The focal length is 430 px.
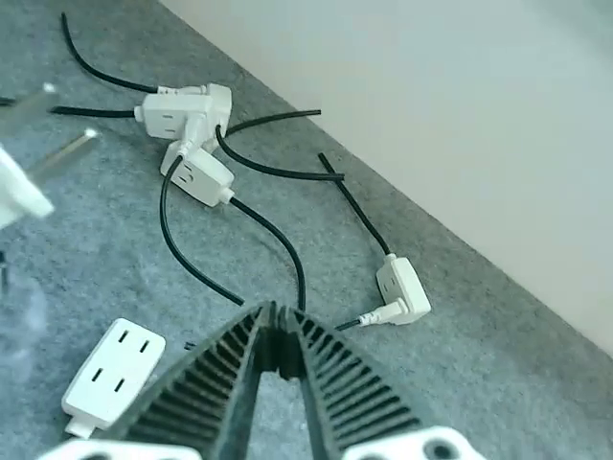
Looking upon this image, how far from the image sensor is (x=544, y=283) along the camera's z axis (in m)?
0.451

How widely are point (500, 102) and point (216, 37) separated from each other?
29.0 centimetres

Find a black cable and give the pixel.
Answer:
(276,232)

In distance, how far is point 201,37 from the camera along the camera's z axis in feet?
1.500

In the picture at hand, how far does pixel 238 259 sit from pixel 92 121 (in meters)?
0.150

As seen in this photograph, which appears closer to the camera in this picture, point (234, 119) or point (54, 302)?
point (54, 302)

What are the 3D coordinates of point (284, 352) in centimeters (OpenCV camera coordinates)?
(-0.9, 3.1, 11.2)

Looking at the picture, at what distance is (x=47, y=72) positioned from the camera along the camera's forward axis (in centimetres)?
32.8

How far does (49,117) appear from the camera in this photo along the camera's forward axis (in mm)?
305

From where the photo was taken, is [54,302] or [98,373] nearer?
[98,373]

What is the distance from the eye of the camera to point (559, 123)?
0.363 meters

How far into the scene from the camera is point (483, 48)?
14.07 inches

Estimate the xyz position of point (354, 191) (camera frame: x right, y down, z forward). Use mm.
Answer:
(36, -39, 424)

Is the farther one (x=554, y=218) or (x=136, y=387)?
(x=554, y=218)

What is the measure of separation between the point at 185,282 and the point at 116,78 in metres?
0.198

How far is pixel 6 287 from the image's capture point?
0.229 metres

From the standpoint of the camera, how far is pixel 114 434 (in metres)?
0.076

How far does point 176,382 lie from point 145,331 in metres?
0.153
